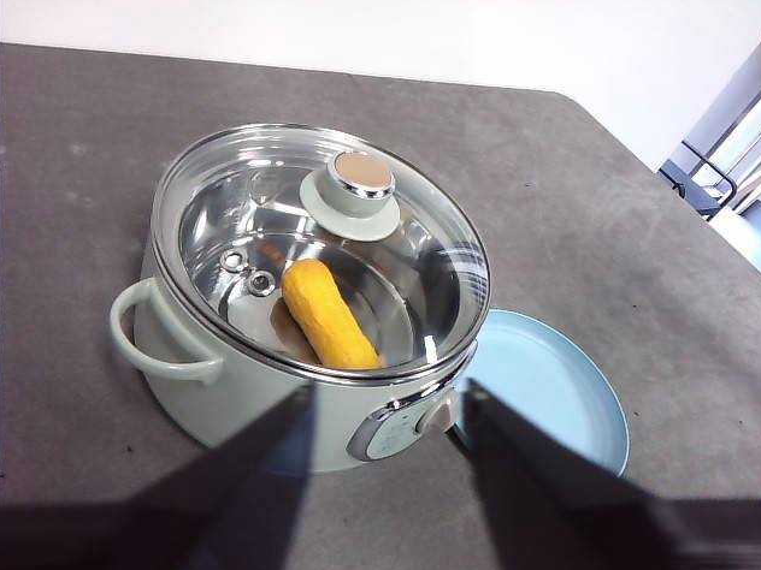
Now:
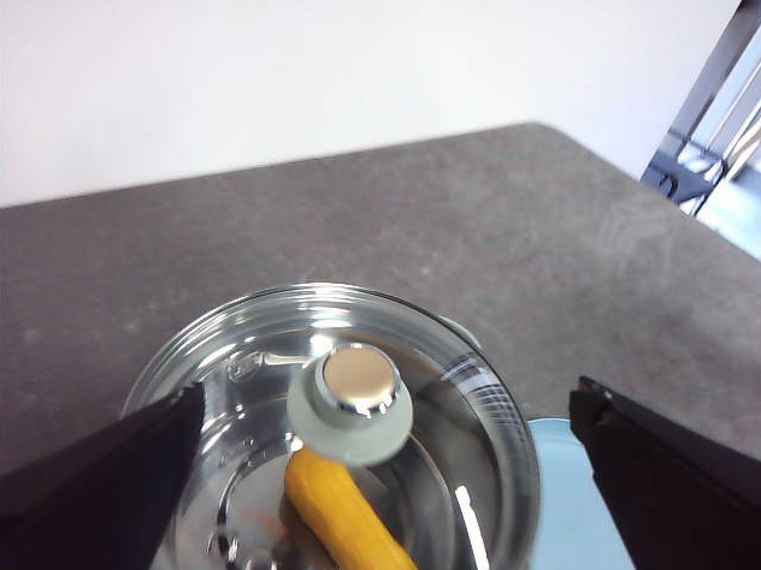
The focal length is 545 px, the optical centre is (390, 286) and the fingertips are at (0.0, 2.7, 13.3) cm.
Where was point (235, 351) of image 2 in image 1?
[260, 170]
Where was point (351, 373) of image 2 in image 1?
[357, 169]
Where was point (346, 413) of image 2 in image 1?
[348, 191]
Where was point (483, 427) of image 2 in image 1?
[454, 274]
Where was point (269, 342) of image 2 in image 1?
[286, 179]
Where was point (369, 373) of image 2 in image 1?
[370, 173]
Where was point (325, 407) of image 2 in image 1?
[333, 187]
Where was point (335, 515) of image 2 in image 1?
[319, 305]
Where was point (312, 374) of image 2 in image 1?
[325, 170]
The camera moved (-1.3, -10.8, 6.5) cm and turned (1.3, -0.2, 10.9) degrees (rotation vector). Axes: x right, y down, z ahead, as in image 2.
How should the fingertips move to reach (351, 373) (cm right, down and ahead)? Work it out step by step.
In image 1: (357, 169)
Lens distortion: small
With the camera's turn undone = (357, 169) rotated by (-1.3, 0.2, -10.9) degrees = (339, 190)
Parallax in y = 190 − 373 = -183 px
Pixels from centre = 190 − 286 = -96 px
Depth = (focal length × move down − pixels from centre × move ahead) ÷ parallax = (545 × (-10.8) − (-96) × 6.5) ÷ (-183) = (-5886 − (-624)) ÷ (-183) = -5262 ÷ (-183) = 28.8 cm
Right of the camera = (x − centre x) × depth ÷ focal length = (351 − 390) × 28.8 ÷ 545 = -2.1 cm
Down from the camera = (y − centre y) × depth ÷ focal length = (373 − 286) × 28.8 ÷ 545 = 4.6 cm
From the fingertips = (right, down, depth) − fingertips = (-2.1, 4.6, 28.8) − (0.0, 2.7, 13.3) = (-2.1, 1.9, 15.5) cm
Would closing now pinch that exact spot? no
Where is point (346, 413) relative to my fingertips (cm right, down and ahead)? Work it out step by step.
In image 1: (348, 191)
Lens distortion: small
With the camera's turn undone = (348, 191) rotated by (-1.3, 0.2, -10.9) degrees = (334, 213)
Parallax in y = 213 − 413 = -200 px
Pixels from centre = 213 − 286 = -73 px
Depth = (focal length × move down − pixels from centre × move ahead) ÷ parallax = (545 × (-10.8) − (-73) × 6.5) ÷ (-200) = (-5886 − (-474.5)) ÷ (-200) = -5411.5 ÷ (-200) = 27.1 cm
Right of the camera = (x − centre x) × depth ÷ focal length = (346 − 390) × 27.1 ÷ 545 = -2.2 cm
Down from the camera = (y − centre y) × depth ÷ focal length = (413 − 286) × 27.1 ÷ 545 = 6.3 cm
From the fingertips = (right, down, depth) − fingertips = (-2.2, 6.3, 27.1) − (0.0, 2.7, 13.3) = (-2.2, 3.6, 13.8) cm
Would closing now pinch that exact spot? no
